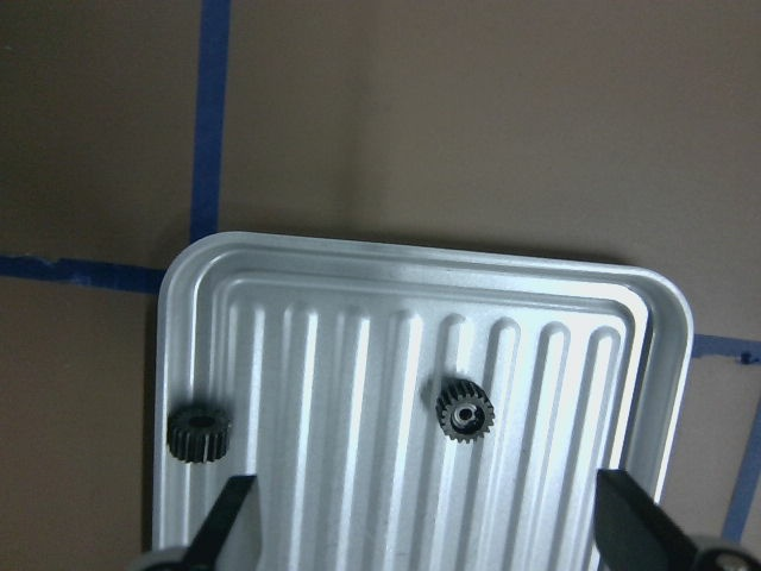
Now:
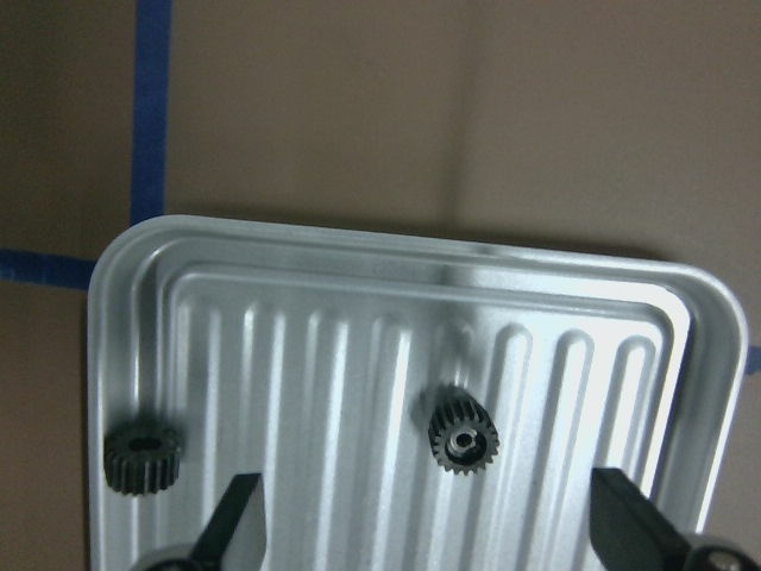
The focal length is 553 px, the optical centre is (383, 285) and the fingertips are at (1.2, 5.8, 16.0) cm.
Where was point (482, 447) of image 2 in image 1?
[480, 420]
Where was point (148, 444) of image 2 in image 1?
[203, 421]
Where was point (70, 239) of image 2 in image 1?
[138, 251]
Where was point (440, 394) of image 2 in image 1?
[445, 376]
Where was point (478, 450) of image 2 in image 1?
[477, 422]
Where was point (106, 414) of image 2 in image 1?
[169, 397]
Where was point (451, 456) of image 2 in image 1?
[455, 427]
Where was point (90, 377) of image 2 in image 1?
[158, 366]
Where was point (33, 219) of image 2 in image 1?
[107, 235]
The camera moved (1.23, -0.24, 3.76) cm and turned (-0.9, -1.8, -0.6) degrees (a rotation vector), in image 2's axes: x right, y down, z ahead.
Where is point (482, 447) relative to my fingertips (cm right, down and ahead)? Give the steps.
Match in image 1: (480, 420)
Lens distortion: small
Corrected for the turn = (480, 420) rotated by (0.9, 1.8, 0.6) degrees = (496, 413)
Disparity in y = 413 - 447 = -34 px
Pixels from centre = 413 - 285 = 128 px
Depth = (focal length × move down - pixels from centre × move ahead) / disparity = (553 × (-0.24) - 128 × 3.76) / (-34) = (-132.72 - 481.28) / (-34) = -614 / (-34) = 18.1 cm
Right of the camera = (x - centre x) × depth / focal length = (482 - 383) × 18.1 / 553 = 3.2 cm
Down from the camera = (y - centre y) × depth / focal length = (447 - 285) × 18.1 / 553 = 5.3 cm
Offset = (right, down, depth) - fingertips = (3.2, 5.3, 18.1) - (1.2, 5.8, 16.0) = (2.0, -0.5, 2.1) cm
Is that point where the fingertips would close? no
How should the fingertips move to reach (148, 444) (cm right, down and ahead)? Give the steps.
Match in image 1: (203, 421)
Lens distortion: small
Corrected for the turn = (203, 421) rotated by (0.9, 1.8, 0.6) degrees = (221, 409)
Disparity in x = 221 - 148 = 73 px
Pixels from centre = 221 - 383 = -162 px
Depth = (focal length × move right - pixels from centre × move ahead) / disparity = (553 × 1.23 - (-162) × 3.76) / 73 = (680.19 - (-609.12)) / 73 = 1289.31 / 73 = 17.7 cm
Right of the camera = (x - centre x) × depth / focal length = (148 - 383) × 17.7 / 553 = -7.5 cm
Down from the camera = (y - centre y) × depth / focal length = (444 - 285) × 17.7 / 553 = 5.1 cm
Offset = (right, down, depth) - fingertips = (-7.5, 5.1, 17.7) - (1.2, 5.8, 16.0) = (-8.7, -0.7, 1.7) cm
Is that point where the fingertips would close? no
